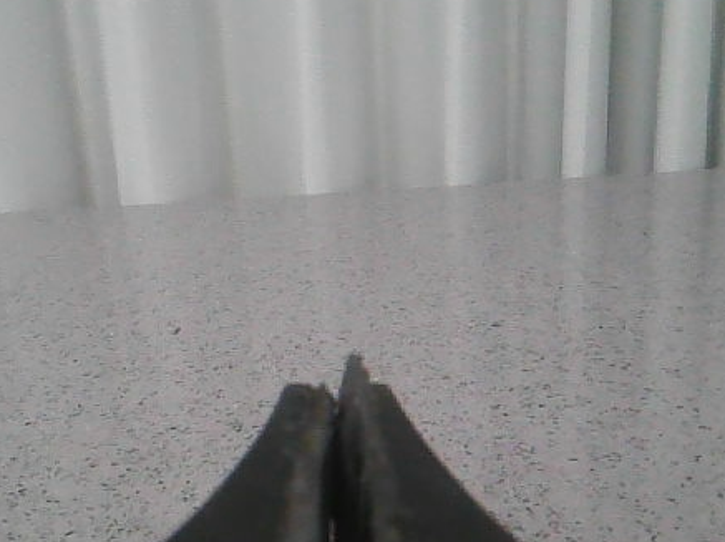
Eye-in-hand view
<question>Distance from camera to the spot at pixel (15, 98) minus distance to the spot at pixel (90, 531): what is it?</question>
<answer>About 447 mm</answer>
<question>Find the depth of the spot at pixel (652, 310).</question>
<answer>About 446 mm</answer>
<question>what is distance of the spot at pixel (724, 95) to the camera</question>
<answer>About 779 mm</answer>
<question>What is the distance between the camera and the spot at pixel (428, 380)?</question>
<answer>About 380 mm</answer>
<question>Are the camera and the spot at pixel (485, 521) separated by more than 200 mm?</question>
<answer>No</answer>
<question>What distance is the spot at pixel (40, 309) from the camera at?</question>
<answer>About 500 mm</answer>
